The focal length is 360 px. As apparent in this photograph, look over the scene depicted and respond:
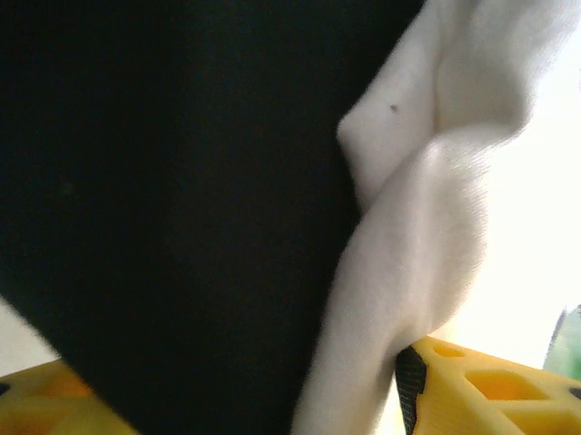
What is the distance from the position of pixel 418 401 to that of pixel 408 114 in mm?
70

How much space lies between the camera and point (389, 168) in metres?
0.089

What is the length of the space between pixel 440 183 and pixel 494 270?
0.033 m

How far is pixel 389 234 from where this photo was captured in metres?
0.077

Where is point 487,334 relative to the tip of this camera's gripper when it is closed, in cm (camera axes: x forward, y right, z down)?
(1.7, 6.3, 0.2)

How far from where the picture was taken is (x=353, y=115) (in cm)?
9.2

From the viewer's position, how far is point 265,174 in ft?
0.288

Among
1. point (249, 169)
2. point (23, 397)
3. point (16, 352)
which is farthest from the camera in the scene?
point (16, 352)

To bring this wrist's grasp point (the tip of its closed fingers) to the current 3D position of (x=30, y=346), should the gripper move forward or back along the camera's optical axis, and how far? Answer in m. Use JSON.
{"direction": "forward", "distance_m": 0.020}

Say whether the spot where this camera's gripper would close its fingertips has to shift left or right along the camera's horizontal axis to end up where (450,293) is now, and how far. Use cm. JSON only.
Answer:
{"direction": "right", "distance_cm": 3.9}

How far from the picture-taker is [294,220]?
89 mm

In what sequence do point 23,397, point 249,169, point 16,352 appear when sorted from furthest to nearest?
point 16,352
point 249,169
point 23,397

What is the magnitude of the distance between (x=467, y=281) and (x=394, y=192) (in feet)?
0.094

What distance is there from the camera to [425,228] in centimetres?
7.9

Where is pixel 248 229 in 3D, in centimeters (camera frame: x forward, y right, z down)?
(8.5, -0.9, 0.2)

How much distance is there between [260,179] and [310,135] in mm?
18

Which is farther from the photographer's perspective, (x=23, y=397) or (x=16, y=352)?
(x=16, y=352)

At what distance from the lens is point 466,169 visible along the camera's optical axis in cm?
7.7

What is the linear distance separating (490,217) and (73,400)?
9.2cm

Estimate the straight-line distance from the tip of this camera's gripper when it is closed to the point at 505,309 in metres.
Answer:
0.071

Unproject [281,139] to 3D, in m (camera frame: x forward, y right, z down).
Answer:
(0.090, -0.001, -0.021)

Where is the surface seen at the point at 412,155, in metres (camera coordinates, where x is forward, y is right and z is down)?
(0.081, 0.029, -0.015)

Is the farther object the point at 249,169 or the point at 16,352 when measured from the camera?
the point at 16,352

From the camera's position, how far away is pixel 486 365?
0.073m

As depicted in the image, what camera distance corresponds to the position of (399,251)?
0.077 meters

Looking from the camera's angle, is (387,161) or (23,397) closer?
(23,397)
